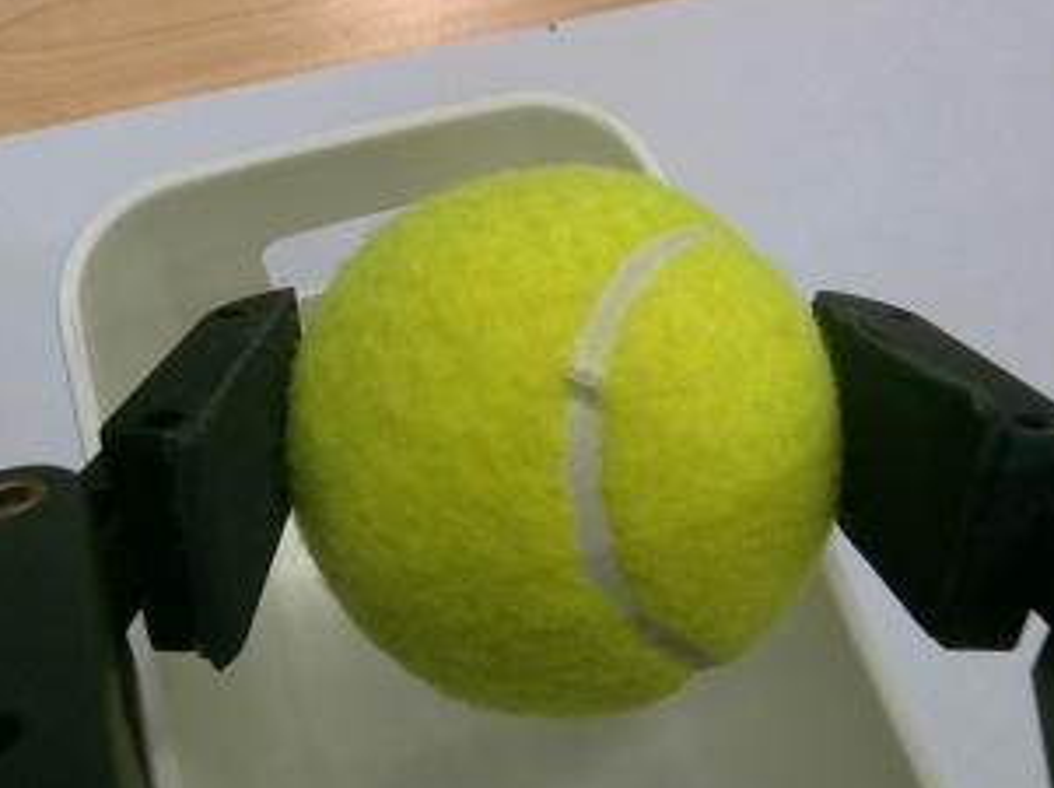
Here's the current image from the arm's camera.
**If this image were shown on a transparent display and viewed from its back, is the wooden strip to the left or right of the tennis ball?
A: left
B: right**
B

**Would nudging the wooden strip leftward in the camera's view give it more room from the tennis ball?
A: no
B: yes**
B

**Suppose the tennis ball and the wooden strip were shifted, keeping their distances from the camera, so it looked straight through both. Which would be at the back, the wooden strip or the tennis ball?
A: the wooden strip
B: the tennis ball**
A

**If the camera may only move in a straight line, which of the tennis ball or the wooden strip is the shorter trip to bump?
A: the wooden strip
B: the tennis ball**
B

